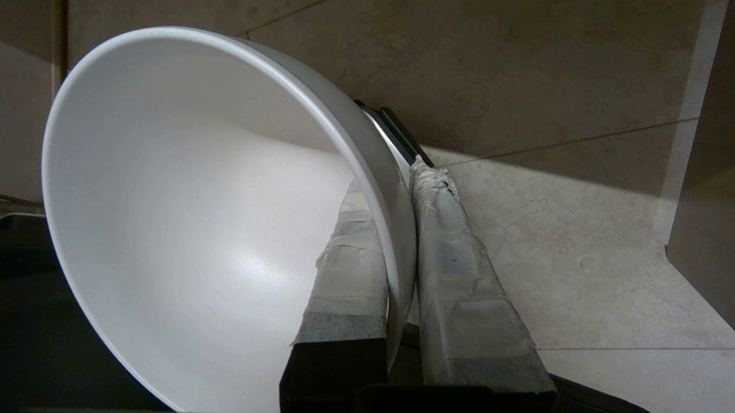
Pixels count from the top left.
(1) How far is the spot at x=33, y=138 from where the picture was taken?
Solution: 1.033 m
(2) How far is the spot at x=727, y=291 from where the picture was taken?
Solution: 0.400 m
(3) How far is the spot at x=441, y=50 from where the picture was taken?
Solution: 0.693 m
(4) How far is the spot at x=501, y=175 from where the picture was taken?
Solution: 0.691 m
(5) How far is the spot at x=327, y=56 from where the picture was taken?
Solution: 0.781 m
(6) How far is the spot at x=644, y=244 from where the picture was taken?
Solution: 0.623 m
